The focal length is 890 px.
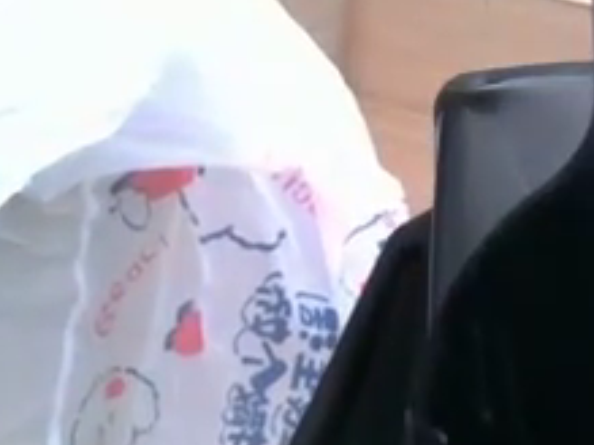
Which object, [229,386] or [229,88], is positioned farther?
[229,386]

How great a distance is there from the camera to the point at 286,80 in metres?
0.370

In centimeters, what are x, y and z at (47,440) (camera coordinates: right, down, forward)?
(-12.5, 11.4, 49.4)

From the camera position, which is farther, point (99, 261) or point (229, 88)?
point (99, 261)

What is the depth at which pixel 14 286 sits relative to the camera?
438 mm

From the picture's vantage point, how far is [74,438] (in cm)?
51.6

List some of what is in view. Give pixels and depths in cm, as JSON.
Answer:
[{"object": "bag", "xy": [109, 345], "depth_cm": 52.1}]

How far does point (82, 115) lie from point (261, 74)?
0.258 ft

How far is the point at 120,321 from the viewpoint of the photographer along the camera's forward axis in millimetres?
522

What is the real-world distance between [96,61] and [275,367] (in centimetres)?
23.7

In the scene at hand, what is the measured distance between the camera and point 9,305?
0.436 metres

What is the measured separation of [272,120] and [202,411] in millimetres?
192

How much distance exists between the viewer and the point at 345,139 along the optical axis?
0.391m

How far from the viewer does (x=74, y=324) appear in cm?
48.9

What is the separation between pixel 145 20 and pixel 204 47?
0.90 inches

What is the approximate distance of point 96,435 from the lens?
534mm

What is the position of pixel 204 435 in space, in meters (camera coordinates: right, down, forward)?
(-0.049, 0.118, 0.511)
